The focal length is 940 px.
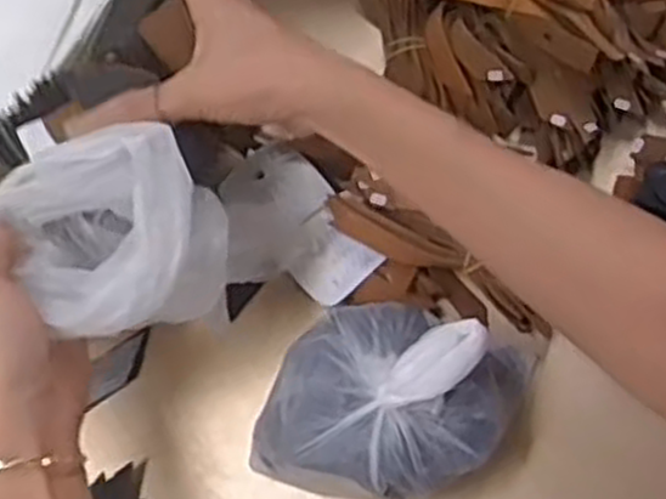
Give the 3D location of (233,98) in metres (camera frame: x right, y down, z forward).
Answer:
(-0.047, -0.072, 0.459)

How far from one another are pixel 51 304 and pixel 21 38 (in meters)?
0.188

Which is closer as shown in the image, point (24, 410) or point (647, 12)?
point (24, 410)

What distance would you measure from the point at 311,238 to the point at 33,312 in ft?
0.507

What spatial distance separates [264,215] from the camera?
0.514 metres

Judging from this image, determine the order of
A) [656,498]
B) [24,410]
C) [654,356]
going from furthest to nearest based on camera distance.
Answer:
1. [656,498]
2. [24,410]
3. [654,356]

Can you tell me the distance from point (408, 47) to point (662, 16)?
154mm

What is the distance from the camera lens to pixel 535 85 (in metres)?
0.537

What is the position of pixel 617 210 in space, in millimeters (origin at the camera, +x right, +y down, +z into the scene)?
(121, -16, 390)

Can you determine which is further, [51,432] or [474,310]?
[474,310]

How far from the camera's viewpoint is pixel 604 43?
515mm

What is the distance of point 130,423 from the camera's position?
1.786 ft

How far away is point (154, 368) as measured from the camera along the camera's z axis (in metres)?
0.556

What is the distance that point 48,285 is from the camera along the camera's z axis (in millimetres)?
445

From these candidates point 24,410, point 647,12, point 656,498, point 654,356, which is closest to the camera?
point 654,356

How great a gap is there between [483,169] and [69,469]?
0.221m

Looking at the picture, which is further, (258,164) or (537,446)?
(258,164)

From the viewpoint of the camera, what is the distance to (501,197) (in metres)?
0.405

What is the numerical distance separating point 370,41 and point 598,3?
14.5cm

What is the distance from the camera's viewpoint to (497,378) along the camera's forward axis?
0.462 metres

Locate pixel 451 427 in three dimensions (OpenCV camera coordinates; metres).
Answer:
(0.056, 0.085, 0.446)

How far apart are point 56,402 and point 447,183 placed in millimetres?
199

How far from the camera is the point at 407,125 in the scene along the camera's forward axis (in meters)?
0.421
